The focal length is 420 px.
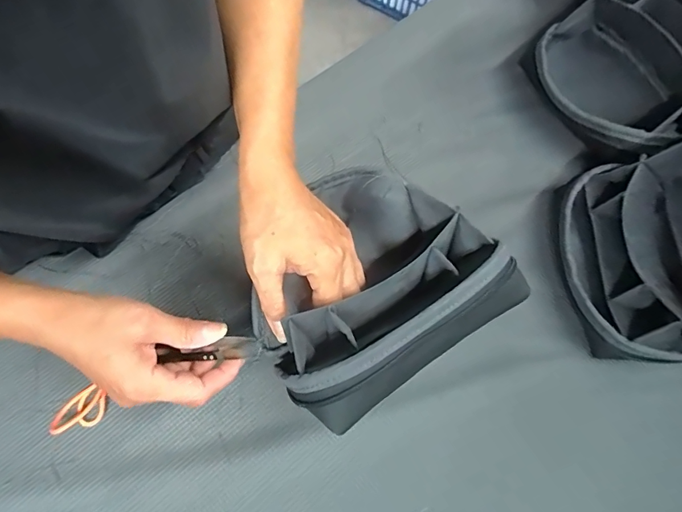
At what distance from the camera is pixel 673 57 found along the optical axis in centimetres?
41.7

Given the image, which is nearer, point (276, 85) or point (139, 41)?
point (139, 41)

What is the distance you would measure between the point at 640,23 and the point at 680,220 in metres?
0.190

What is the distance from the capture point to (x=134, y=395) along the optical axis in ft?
0.774

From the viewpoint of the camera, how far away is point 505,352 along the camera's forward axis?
0.376 metres

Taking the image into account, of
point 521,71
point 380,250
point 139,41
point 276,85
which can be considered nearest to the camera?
point 139,41

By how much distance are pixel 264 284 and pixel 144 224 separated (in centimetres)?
19.0

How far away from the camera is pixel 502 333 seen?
377mm

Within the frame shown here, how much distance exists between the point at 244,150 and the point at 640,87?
41.5cm

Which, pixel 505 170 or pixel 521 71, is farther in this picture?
pixel 521 71

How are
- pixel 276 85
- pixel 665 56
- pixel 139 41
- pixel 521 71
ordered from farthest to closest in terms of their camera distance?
pixel 521 71 → pixel 665 56 → pixel 276 85 → pixel 139 41

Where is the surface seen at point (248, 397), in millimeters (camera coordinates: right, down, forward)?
(-77, 115, 327)

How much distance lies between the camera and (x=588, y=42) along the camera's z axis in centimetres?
47.6

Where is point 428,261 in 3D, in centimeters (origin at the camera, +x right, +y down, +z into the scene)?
(5.5, 0.5, 27.9)

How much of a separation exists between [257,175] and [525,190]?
28.4 cm

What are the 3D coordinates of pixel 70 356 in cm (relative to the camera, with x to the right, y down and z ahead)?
(-17.1, 6.3, 24.4)

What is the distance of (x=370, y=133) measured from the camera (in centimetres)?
45.1

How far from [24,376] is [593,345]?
0.462 meters

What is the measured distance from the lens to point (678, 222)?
373mm

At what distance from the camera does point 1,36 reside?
122mm

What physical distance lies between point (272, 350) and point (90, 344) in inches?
4.46

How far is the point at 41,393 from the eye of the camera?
317 mm

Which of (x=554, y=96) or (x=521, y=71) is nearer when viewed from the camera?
(x=554, y=96)
